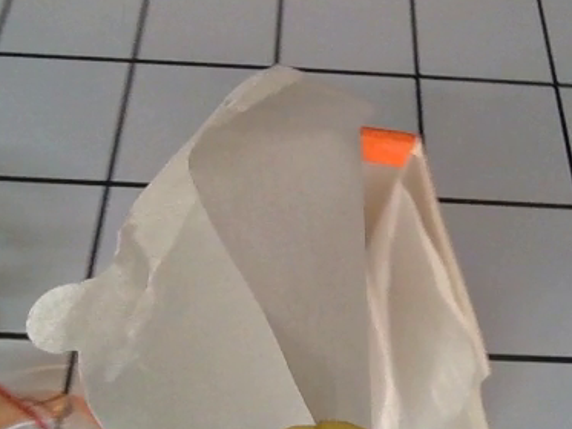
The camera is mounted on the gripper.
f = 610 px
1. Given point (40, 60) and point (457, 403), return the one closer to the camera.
point (457, 403)
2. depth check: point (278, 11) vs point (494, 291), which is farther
point (278, 11)
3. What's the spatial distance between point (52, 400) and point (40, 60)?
roughly 9.3 in
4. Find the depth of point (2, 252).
roughly 14.1 in
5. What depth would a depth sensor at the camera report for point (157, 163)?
roughly 15.3 in
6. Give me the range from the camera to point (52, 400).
roughly 12.5 in
